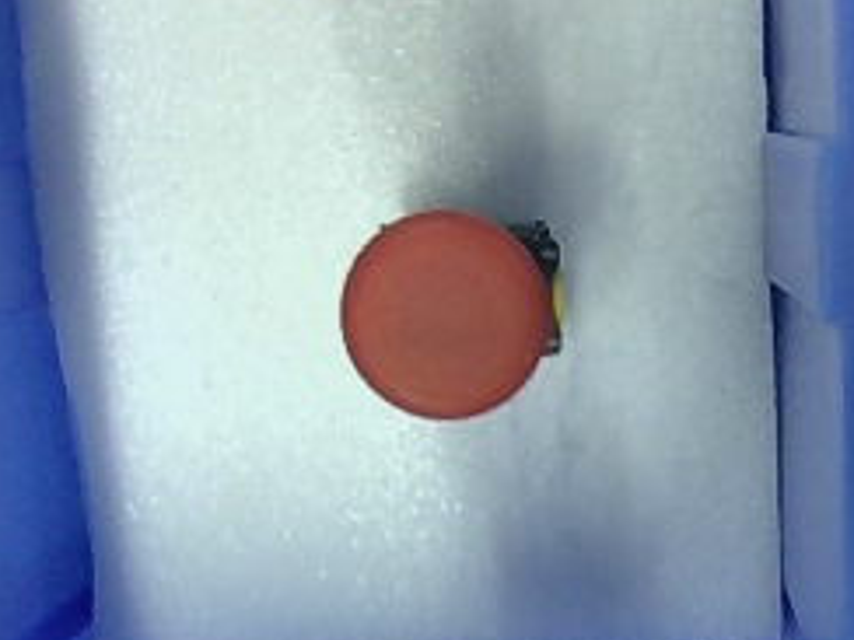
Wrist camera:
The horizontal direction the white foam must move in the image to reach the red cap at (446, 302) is right.
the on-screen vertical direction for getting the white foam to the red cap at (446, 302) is down
